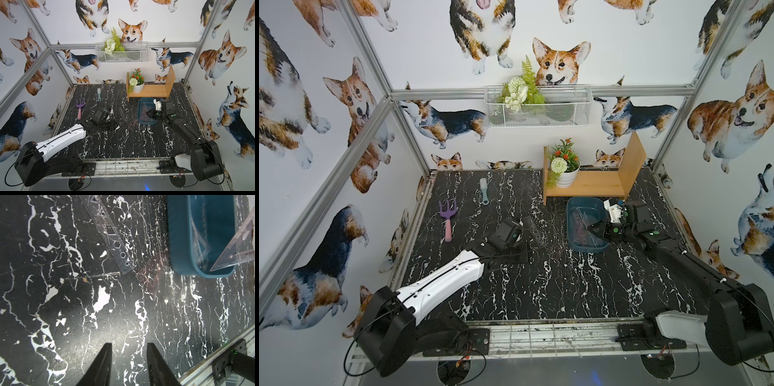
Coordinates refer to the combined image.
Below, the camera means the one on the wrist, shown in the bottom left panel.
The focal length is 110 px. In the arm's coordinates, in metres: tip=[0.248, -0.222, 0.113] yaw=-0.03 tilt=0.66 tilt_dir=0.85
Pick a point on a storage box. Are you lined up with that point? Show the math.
Storage box: pixel (178, 236)
Going straight down, the gripper lands at: (104, 320)
Error right in the picture ≈ 0.138 m
Error up in the picture ≈ 0.151 m
Picture right, in the arm's axes = (cos(yaw), sin(yaw)) = (cos(-0.03), sin(-0.03)) = (1.000, -0.030)
Picture up, in the arm's axes = (-sin(yaw), cos(yaw)) = (0.030, 1.000)
Move = error right × picture right + error up × picture up = 0.138 × (1.000, -0.030) + 0.151 × (0.030, 1.000) = (0.143, 0.147) m
New position = tip + move = (0.248, -0.222) + (0.143, 0.147) = (0.391, -0.075) m
Length of the move = √(0.143² + 0.147²) = 0.205 m
Lined up (within 0.02 m)? 0.205 ≥ 0.02, so no
